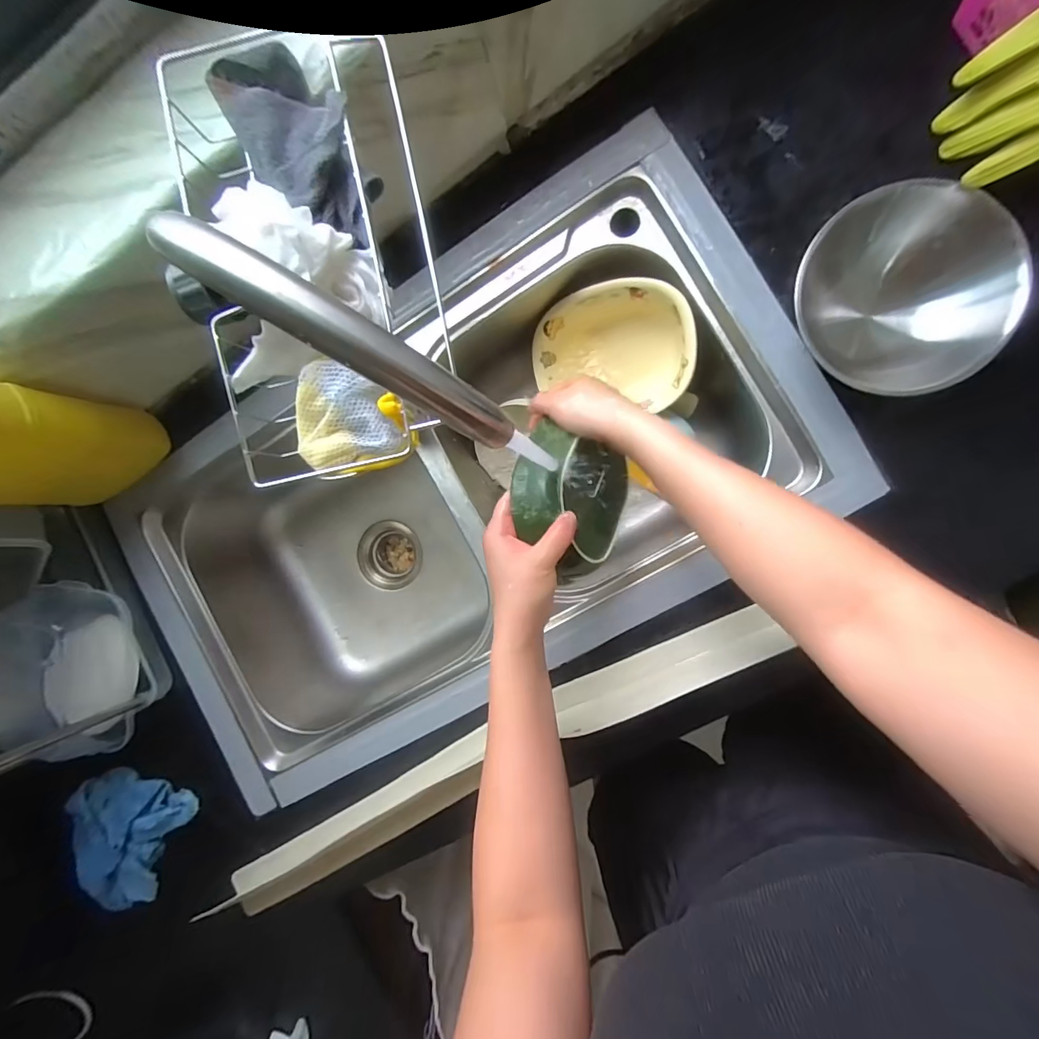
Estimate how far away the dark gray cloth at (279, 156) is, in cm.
30.3
